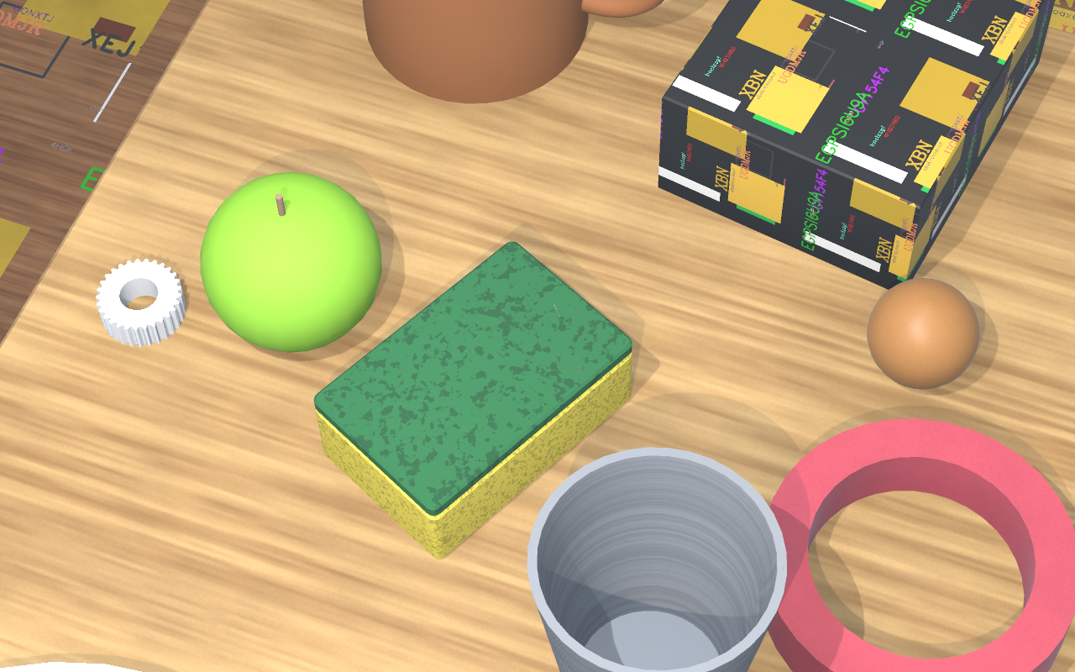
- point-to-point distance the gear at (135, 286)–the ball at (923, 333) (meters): 0.290
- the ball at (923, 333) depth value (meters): 0.803
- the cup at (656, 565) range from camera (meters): 0.762
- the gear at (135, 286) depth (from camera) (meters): 0.855
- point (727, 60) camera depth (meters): 0.845
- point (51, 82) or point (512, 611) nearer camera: point (512, 611)
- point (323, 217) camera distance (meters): 0.808
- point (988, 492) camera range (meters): 0.790
